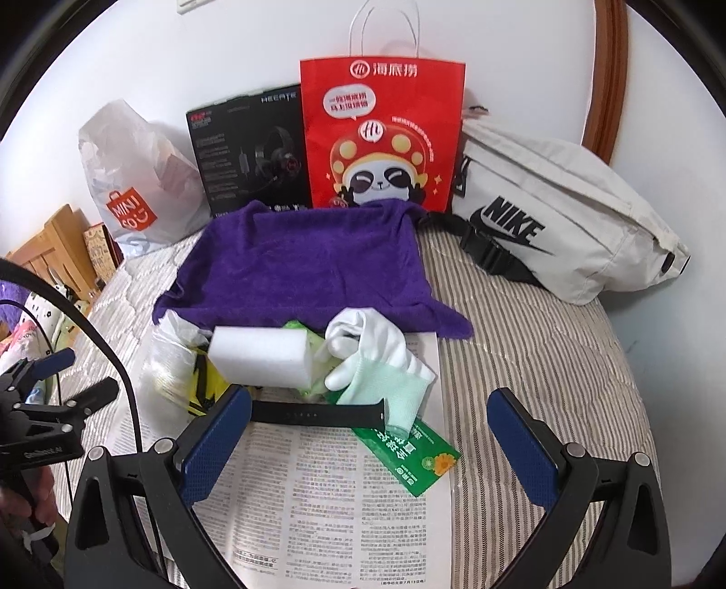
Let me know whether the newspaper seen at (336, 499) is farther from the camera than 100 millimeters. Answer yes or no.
Yes
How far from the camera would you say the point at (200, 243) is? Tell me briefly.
Around 375 millimeters.
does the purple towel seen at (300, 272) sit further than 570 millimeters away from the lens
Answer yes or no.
No
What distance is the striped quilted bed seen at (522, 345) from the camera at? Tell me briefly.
The striped quilted bed seen at (522, 345) sits about 287 millimeters away.
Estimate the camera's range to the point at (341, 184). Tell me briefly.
About 410 millimeters.
